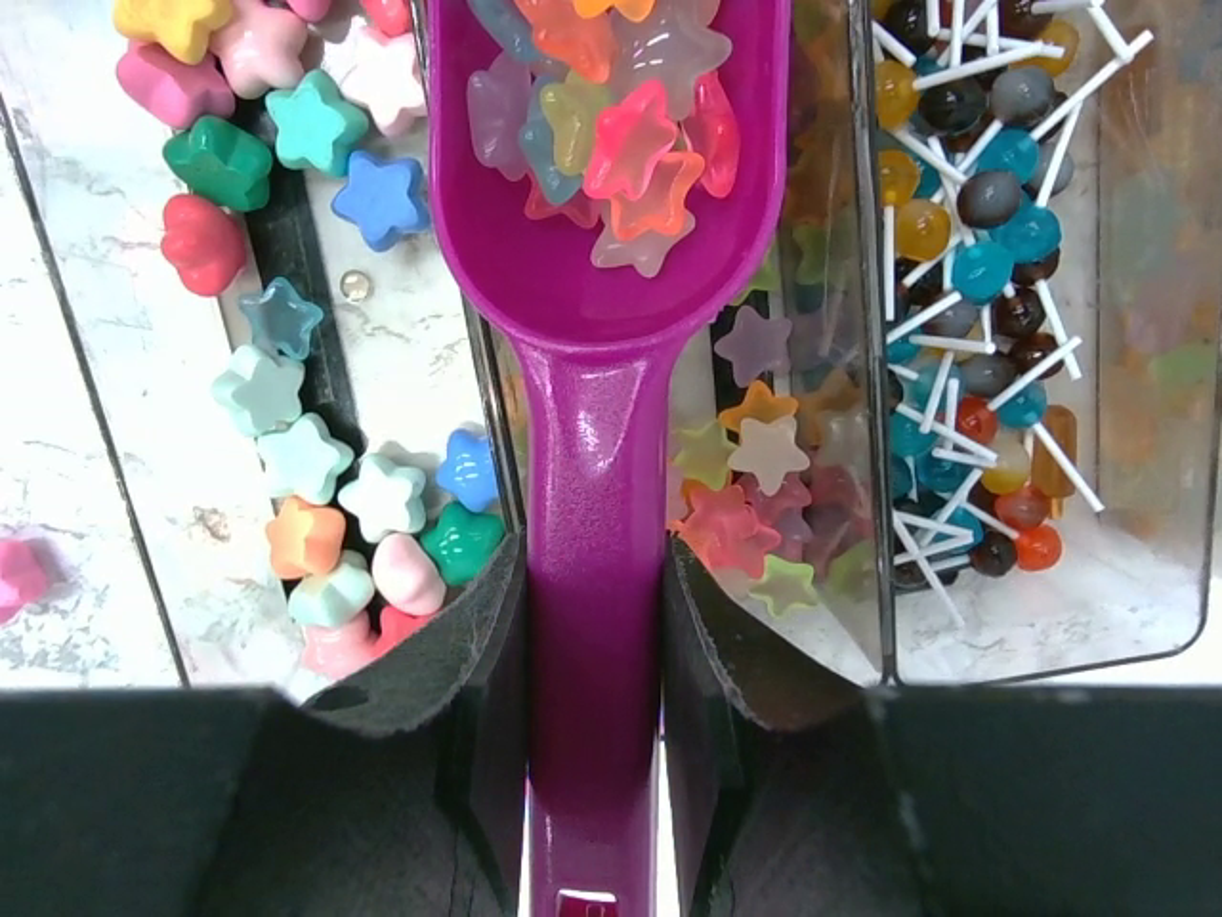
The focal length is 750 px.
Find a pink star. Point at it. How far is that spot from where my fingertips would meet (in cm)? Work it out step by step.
Where the fingertips would meet: at (598, 565), depth ≈ 14.9 cm
Pink star: at (260, 42), depth ≈ 17.1 cm
Ahead = object depth - fingertip depth = 17.1 - 14.9 = 2.2 cm
Right of the fingertips ≈ -7.8 cm
Down from the fingertips ≈ -11.7 cm
Distance = √(ahead² + right² + down²) = √(2.2² + (-7.8)² + (-11.7)²) = 14.2 cm
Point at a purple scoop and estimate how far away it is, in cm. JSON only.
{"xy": [600, 335], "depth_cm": 11.1}
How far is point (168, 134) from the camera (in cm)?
19.0
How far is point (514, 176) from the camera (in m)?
0.116
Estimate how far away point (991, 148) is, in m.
0.190
